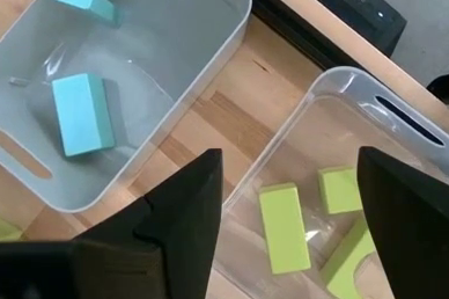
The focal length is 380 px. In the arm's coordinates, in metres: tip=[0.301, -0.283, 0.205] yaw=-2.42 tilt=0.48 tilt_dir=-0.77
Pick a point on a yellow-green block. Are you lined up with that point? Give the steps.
Yellow-green block: pixel (287, 247)
Spot straight below the gripper: (281, 149)
Offset right in the picture ≈ 0.003 m
Offset up in the picture ≈ -0.072 m
Picture right, in the arm's axes = (cos(yaw), sin(yaw)) = (cos(-2.42), sin(-2.42)) = (-0.751, -0.661)
Picture up, in the arm's axes = (-sin(yaw), cos(yaw)) = (0.661, -0.751)
Move = offset right × picture right + offset up × picture up = 0.003 × (-0.751, -0.661) + (-0.072) × (0.661, -0.751) = (-0.050, 0.052) m
Target = tip + move = (0.301, -0.283) + (-0.050, 0.052) = (0.251, -0.231) m
Distance to move = √((-0.050)² + 0.052²) = 0.072 m
Lined up (within 0.02 m)? 0.072 ≥ 0.02, so no
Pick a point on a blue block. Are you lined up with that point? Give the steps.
Blue block: pixel (79, 90)
Spot straight below the gripper: (281, 149)
Offset right in the picture ≈ -0.159 m
Offset up in the picture ≈ 0.047 m
Picture right, in the arm's axes = (cos(yaw), sin(yaw)) = (cos(-2.42), sin(-2.42)) = (-0.751, -0.661)
Picture up, in the arm's axes = (-sin(yaw), cos(yaw)) = (0.661, -0.751)
Move = offset right × picture right + offset up × picture up = -0.159 × (-0.751, -0.661) + 0.047 × (0.661, -0.751) = (0.150, 0.070) m
Target = tip + move = (0.301, -0.283) + (0.150, 0.070) = (0.451, -0.213) m
Distance to move = √(0.150² + 0.070²) = 0.166 m
Lined up (within 0.02 m)? 0.166 ≥ 0.02, so no
